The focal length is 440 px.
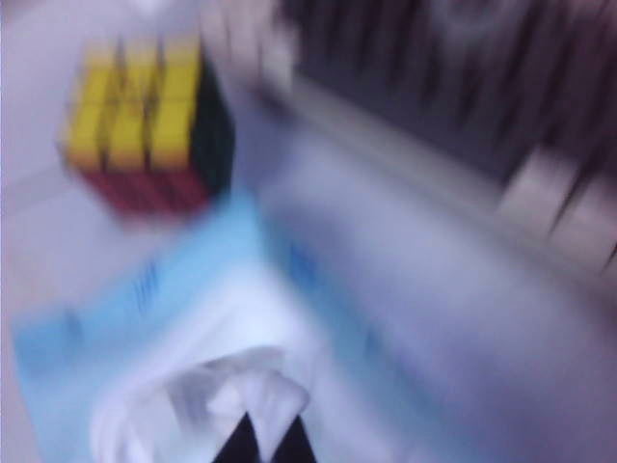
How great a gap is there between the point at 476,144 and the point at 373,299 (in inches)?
3.46

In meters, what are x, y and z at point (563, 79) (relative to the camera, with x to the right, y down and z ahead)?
(0.114, -0.069, 0.201)

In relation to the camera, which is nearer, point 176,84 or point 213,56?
point 176,84

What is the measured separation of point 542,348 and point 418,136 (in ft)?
0.369

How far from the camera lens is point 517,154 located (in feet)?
0.649

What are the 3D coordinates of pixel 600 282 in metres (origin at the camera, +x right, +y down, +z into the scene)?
(0.120, 0.022, 0.185)

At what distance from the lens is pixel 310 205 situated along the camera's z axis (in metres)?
0.240

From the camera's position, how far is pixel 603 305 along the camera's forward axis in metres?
0.201

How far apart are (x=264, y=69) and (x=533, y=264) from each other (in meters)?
0.173

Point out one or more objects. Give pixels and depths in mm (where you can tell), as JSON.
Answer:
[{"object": "wet wipe", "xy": [253, 385]}, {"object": "packet", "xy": [145, 298], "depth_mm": 189}]

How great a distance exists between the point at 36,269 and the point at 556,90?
0.279 metres

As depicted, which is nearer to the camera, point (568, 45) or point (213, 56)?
point (568, 45)

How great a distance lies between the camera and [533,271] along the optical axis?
0.211m

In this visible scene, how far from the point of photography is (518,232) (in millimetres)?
196

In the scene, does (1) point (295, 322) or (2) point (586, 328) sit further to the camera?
(2) point (586, 328)

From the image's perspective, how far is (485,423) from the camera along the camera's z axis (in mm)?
189

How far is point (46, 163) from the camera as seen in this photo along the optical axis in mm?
271

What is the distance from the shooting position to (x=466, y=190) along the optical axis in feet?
0.658
